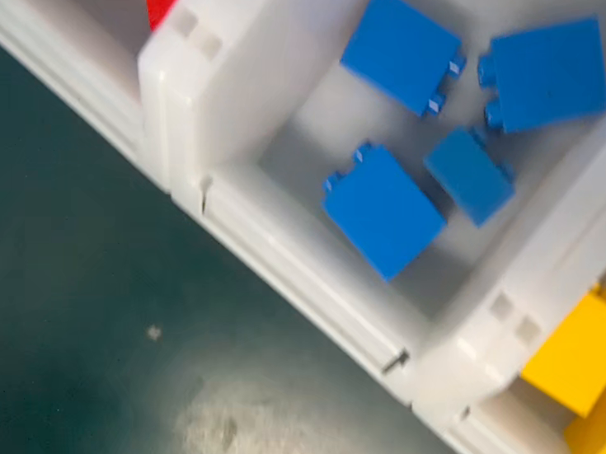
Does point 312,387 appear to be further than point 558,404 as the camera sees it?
Yes

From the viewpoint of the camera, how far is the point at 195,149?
0.198 meters

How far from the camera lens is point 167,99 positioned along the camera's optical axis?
0.183 meters

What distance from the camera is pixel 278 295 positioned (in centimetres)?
25.6

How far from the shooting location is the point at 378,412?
24.4 centimetres

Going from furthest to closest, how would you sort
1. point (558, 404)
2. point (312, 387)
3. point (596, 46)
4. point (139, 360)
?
point (139, 360)
point (312, 387)
point (558, 404)
point (596, 46)

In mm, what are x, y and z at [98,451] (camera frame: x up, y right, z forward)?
(-101, -94, 279)

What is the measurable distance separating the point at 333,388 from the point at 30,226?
155 millimetres

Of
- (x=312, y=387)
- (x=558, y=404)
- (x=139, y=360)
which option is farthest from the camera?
(x=139, y=360)

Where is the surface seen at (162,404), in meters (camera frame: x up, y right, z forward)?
(-0.078, -0.063, 0.271)

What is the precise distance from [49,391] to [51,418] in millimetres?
12

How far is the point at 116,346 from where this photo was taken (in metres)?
0.276

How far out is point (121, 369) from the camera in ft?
0.905

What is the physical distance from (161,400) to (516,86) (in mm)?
202

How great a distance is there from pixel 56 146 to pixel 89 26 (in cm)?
5.8

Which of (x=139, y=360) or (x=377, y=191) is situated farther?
(x=139, y=360)

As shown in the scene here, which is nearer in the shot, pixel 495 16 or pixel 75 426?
pixel 495 16

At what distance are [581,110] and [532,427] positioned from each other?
4.60 inches

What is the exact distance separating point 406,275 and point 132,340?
5.17 inches

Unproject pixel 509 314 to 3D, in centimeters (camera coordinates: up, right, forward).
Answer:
(-2.4, 6.1, 15.4)

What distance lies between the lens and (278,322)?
25.6cm

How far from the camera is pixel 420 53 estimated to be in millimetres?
220

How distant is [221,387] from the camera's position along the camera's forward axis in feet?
0.863
